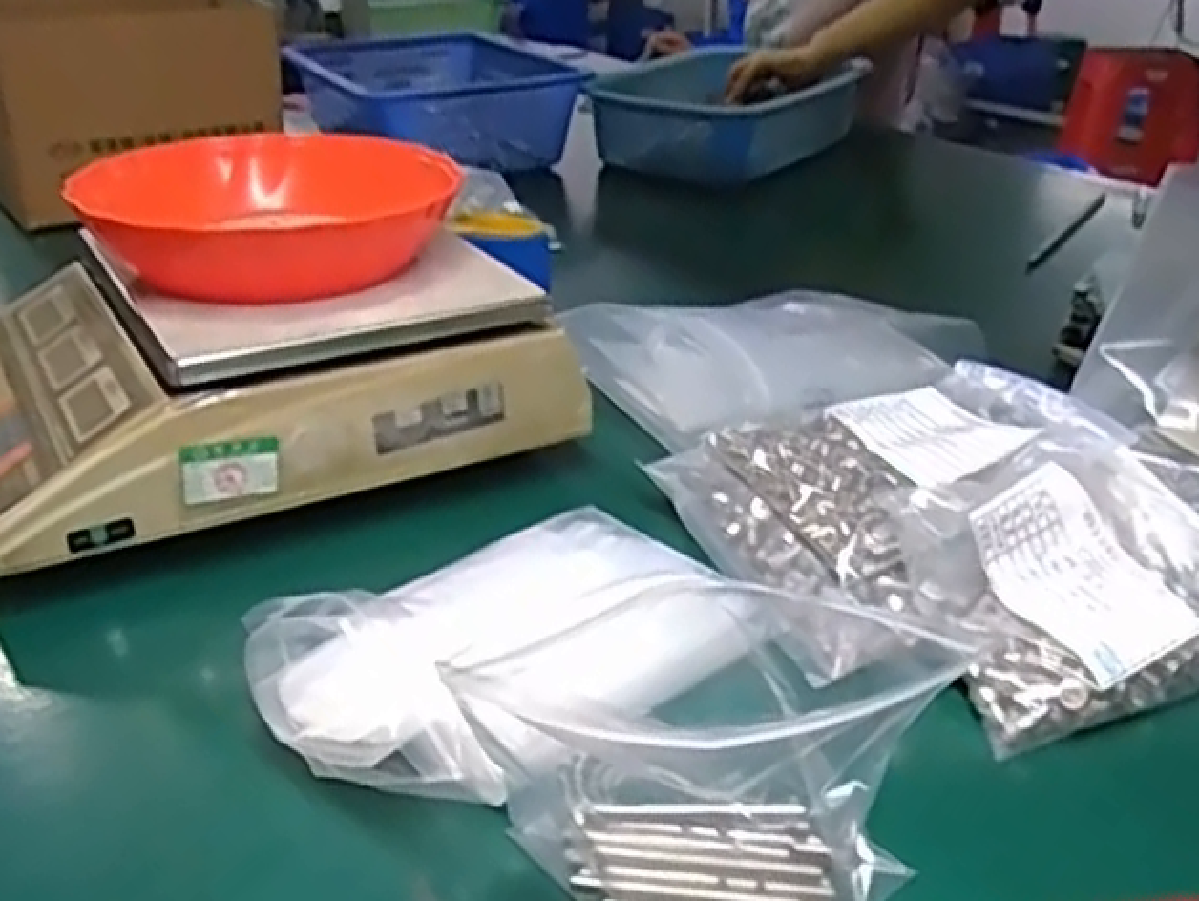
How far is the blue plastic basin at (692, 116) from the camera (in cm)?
137.0
